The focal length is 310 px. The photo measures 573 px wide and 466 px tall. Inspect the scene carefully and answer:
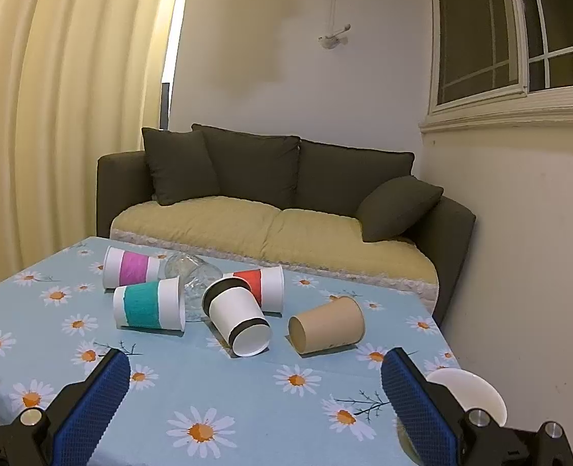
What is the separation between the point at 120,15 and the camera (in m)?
1.025

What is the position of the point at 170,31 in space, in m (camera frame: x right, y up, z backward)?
(-0.655, 1.253, -1.520)

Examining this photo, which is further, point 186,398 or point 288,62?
point 288,62

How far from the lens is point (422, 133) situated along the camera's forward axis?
145.5 cm

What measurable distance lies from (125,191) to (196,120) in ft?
2.378

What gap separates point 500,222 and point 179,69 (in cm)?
167.0

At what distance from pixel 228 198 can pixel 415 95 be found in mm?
1086

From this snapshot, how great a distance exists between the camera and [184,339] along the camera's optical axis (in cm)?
37.1

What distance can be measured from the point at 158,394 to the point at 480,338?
840 millimetres

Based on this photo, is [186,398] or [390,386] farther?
[186,398]

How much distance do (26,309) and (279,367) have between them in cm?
38.5

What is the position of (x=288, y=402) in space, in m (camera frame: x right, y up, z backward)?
(0.006, -0.176, -0.294)

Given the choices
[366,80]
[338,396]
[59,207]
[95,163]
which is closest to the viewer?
[338,396]

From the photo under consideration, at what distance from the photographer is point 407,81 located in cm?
139.8

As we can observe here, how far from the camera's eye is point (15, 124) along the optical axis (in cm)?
67.0

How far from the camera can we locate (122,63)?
1.171 meters

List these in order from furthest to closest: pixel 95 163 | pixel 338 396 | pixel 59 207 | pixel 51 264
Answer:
1. pixel 95 163
2. pixel 59 207
3. pixel 51 264
4. pixel 338 396

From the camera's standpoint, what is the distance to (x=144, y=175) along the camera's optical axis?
1114mm

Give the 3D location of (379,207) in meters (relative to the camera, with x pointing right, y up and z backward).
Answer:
(0.341, 0.098, -1.116)

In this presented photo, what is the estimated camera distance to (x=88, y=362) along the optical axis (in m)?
0.283

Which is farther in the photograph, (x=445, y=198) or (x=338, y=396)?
(x=445, y=198)

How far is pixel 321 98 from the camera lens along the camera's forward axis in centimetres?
147.8

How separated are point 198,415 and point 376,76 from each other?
161.3 cm
